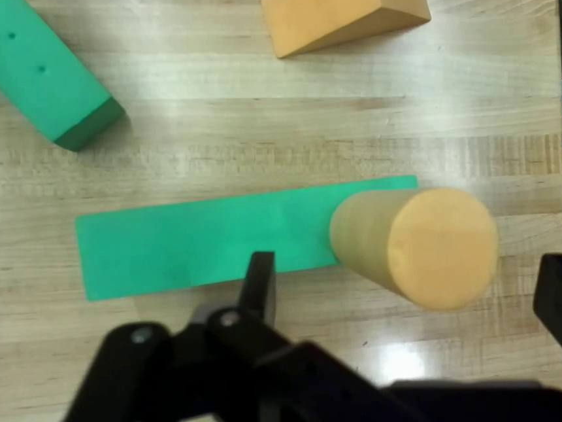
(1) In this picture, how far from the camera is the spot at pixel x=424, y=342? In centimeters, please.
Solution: ~30 cm
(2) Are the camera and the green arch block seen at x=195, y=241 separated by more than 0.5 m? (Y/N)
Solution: N
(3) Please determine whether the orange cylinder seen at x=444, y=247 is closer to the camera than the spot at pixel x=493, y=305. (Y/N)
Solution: Y
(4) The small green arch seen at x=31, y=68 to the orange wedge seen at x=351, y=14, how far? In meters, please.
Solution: ~0.16 m
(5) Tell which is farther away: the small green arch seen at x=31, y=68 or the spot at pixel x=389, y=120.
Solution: the spot at pixel x=389, y=120
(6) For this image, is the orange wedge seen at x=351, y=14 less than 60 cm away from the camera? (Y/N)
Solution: Y
